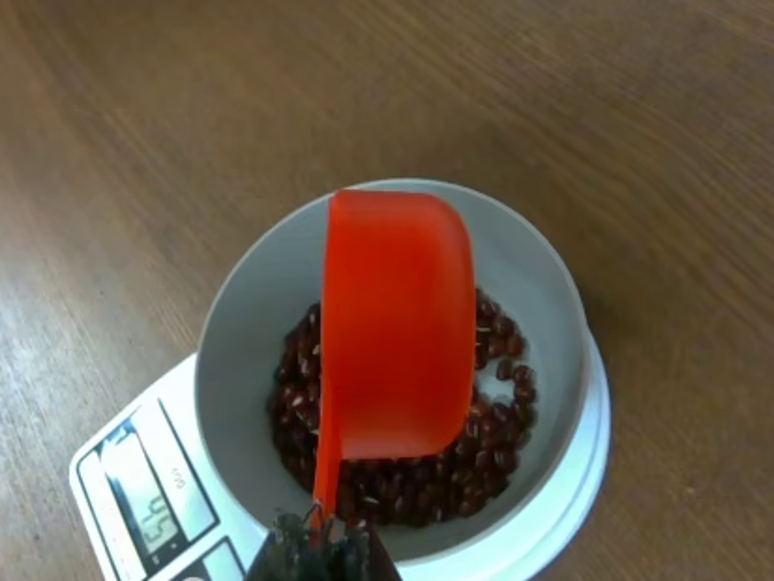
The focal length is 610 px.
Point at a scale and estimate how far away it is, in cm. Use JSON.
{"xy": [175, 533], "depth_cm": 25.4}
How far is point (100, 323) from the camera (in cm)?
33.3
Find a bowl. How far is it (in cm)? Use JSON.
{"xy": [270, 289], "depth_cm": 21.9}
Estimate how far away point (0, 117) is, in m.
0.432
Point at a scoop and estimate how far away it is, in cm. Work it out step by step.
Location: (400, 289)
Edges: (392, 457), (404, 193)
Apparent size = √((404 − 392)² + (457 − 193)²) = 264 px
Real size ≈ 5.1 cm
Distance = focal length × real size ÷ apparent size = 610 × 5.1 ÷ 264 = 11.8 cm
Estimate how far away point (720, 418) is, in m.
0.224
